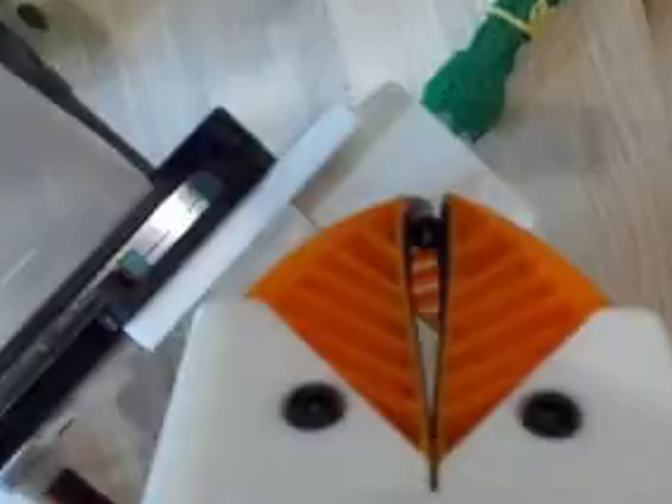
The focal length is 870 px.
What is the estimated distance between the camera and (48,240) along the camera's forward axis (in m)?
0.18

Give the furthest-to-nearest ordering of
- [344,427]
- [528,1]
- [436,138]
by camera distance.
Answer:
[528,1] > [436,138] > [344,427]

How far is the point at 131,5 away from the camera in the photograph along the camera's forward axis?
381mm

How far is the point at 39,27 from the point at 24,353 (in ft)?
0.76

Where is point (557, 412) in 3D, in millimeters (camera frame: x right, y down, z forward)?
(35, 25, 137)

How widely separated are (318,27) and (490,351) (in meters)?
0.26

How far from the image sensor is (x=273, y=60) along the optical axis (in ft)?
1.26

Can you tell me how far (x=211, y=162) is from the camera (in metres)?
0.19

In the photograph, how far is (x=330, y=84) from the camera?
384 mm

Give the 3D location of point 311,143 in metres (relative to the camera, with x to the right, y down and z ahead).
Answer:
(-0.006, -0.025, 0.199)

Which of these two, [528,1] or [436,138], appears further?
[528,1]

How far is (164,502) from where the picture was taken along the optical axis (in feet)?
0.41

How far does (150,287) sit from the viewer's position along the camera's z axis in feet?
0.65

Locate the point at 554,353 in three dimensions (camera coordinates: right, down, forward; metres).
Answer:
(0.038, 0.018, 0.150)

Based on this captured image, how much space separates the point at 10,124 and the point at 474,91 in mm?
244

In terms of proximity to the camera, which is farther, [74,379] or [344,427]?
[74,379]

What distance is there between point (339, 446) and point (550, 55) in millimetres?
292

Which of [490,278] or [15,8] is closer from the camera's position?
[490,278]

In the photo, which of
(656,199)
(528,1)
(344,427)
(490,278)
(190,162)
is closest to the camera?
(344,427)

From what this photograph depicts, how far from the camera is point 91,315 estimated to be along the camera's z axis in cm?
20.3

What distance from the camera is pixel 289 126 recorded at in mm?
388

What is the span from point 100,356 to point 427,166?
0.09 m

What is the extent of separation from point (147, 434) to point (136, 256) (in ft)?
0.77
